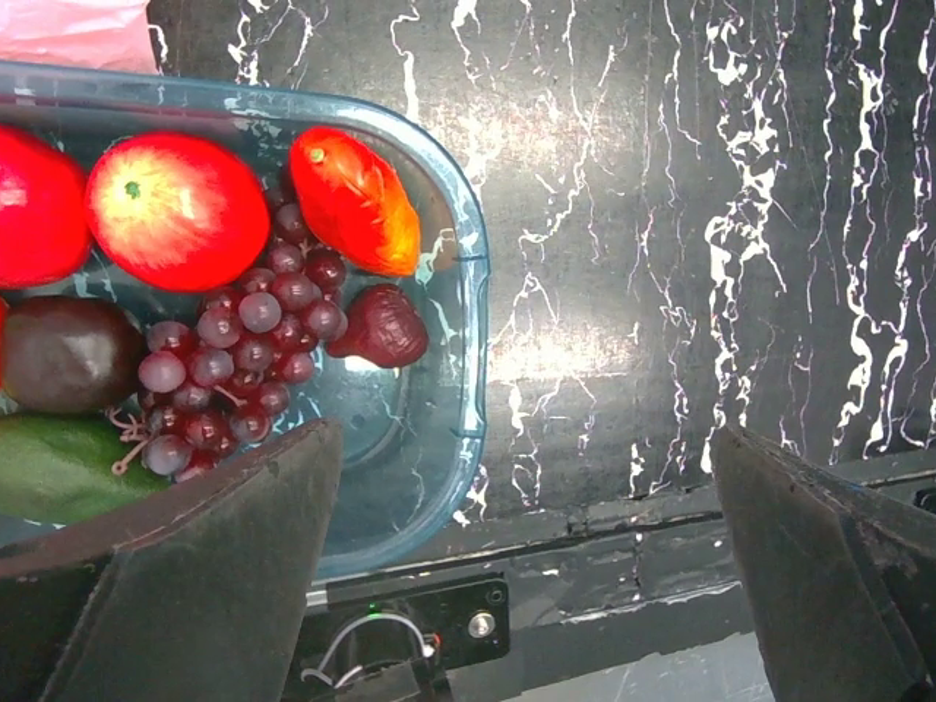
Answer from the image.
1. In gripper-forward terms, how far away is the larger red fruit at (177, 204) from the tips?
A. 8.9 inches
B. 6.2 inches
B.
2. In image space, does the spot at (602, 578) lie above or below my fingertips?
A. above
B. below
B.
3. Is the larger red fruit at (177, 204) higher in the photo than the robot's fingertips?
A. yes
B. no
A.
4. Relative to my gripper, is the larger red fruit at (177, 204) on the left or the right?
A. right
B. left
B.
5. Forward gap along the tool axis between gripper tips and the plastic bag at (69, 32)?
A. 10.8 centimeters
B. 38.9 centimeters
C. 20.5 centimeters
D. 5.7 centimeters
C.
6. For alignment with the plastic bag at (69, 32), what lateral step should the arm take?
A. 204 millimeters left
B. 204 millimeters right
A.
